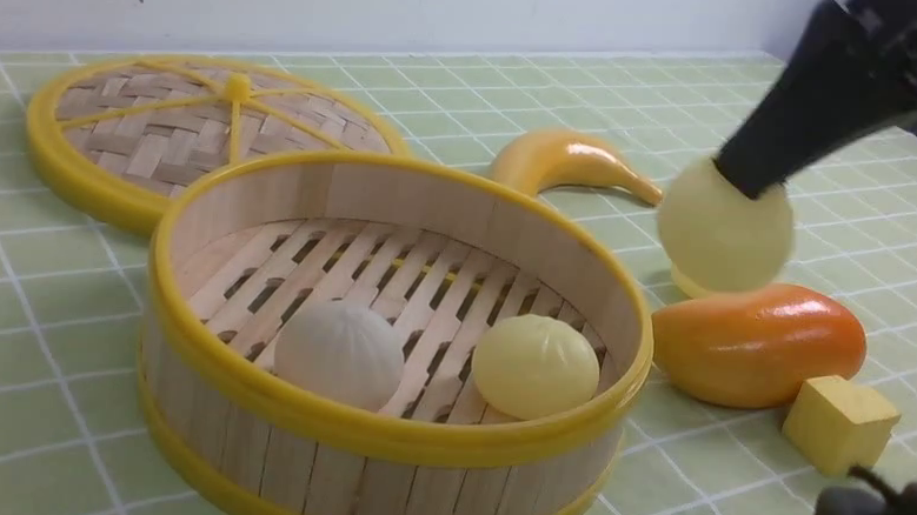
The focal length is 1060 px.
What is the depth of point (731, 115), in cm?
94.7
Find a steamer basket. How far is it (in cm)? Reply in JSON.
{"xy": [369, 436], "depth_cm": 37.0}
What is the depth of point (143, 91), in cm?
61.8
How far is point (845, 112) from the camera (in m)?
0.404
